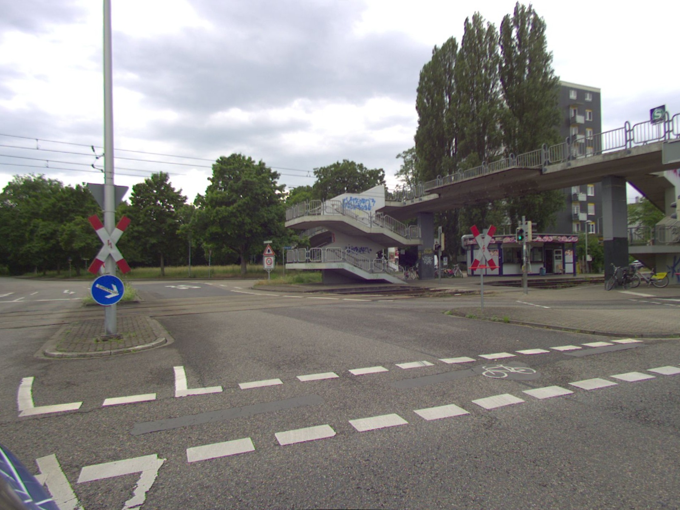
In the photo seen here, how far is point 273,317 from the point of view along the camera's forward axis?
12.2 meters

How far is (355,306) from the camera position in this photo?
15.4 m

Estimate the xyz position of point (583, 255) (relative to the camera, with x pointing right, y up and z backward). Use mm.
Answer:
(21803, -9, -37624)

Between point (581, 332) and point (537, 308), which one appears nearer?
point (581, 332)

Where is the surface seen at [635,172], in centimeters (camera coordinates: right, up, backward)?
(1331, 360, -1891)

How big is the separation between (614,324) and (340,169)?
1967 inches

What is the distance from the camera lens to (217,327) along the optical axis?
10332mm

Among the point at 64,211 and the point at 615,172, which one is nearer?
the point at 615,172

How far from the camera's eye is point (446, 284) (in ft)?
95.7

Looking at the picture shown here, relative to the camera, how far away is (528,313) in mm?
10772

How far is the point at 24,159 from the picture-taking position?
15.4 metres

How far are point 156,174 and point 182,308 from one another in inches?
1555

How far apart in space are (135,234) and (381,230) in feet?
107

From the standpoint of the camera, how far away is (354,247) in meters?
29.6

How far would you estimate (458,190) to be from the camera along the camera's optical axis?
26.1 meters

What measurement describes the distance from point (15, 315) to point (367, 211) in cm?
2059

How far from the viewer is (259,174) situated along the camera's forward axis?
48.7 metres

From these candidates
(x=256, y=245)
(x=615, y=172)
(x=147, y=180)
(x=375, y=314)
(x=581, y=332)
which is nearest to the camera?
(x=581, y=332)

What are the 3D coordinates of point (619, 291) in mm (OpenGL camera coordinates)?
(11837, -1496, -17785)

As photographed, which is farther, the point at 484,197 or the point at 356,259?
the point at 356,259

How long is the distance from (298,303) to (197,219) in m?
29.5

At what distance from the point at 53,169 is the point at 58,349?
11.1m

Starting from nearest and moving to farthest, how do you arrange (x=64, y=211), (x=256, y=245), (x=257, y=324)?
(x=257, y=324) → (x=256, y=245) → (x=64, y=211)
